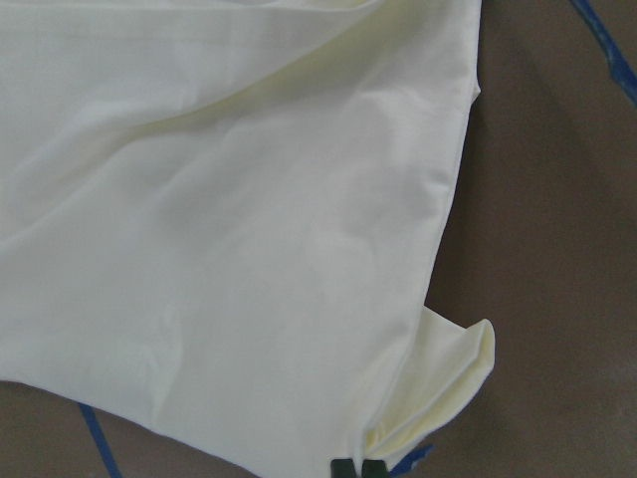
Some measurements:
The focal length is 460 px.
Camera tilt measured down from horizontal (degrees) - 73°
